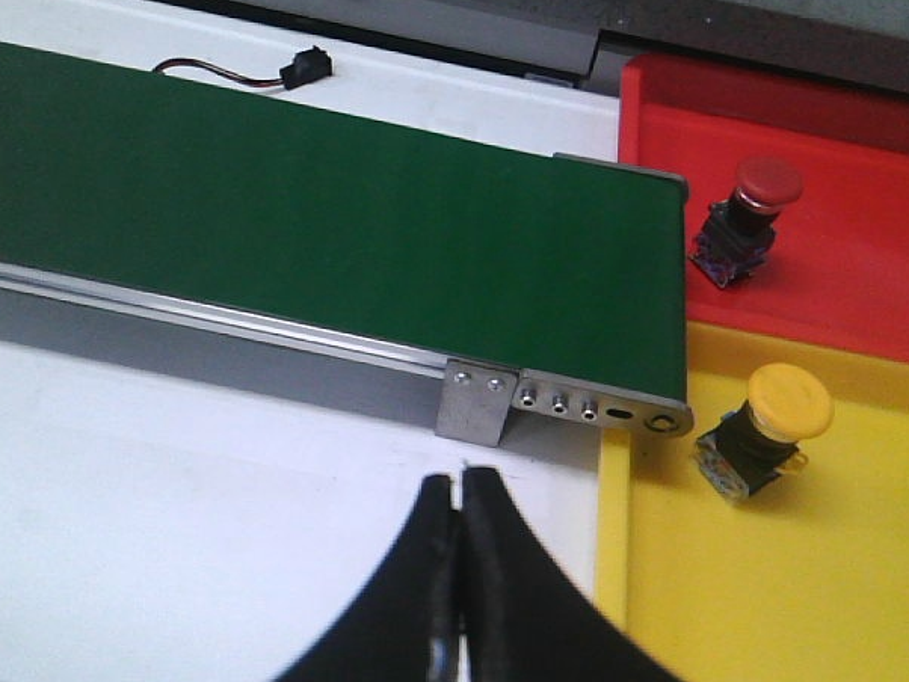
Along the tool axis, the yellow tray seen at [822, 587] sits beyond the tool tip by 20 centimeters.
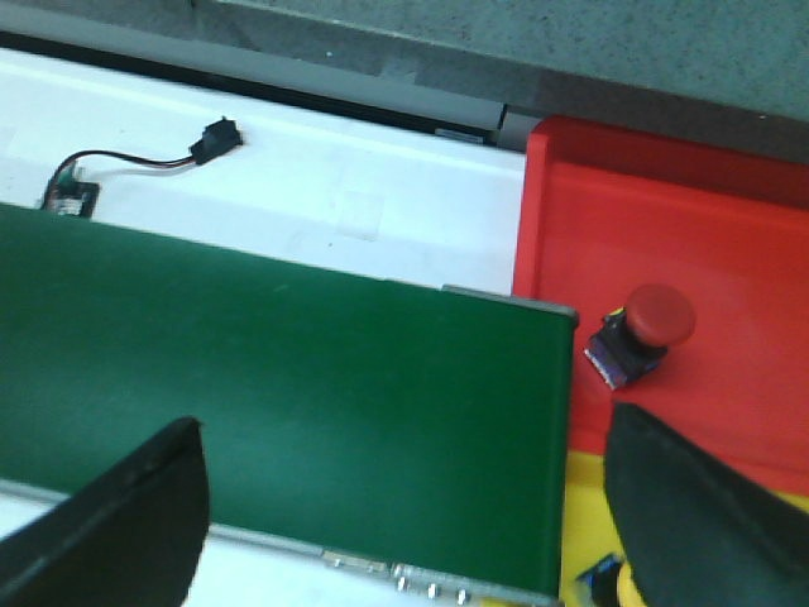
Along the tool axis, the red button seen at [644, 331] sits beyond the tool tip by 21 centimeters.
